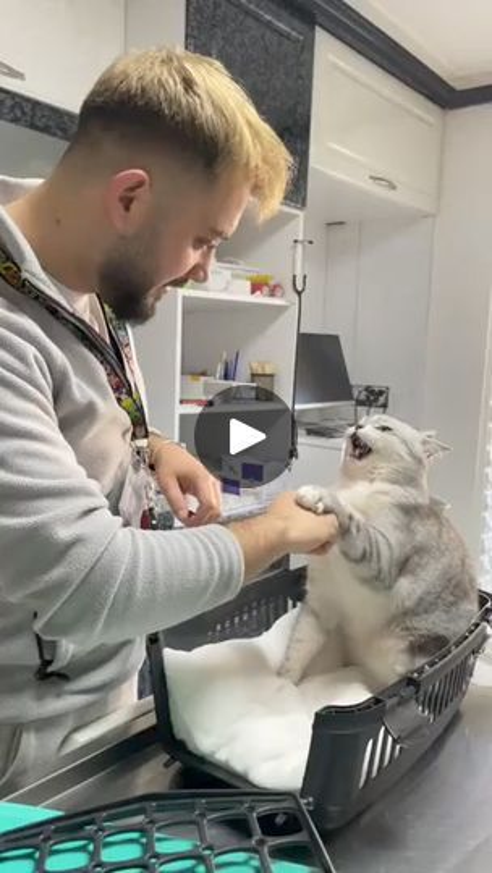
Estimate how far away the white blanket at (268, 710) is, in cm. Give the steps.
Opposite edges: (168, 694), (370, 694)
Actual size ≈ 21.0 cm
Apparent size = 370 − 168 = 202 px
Focal length ≈ 690 px
Depth = focal length × actual size ÷ apparent size = 690 × 21.0 ÷ 202 = 71.7 cm
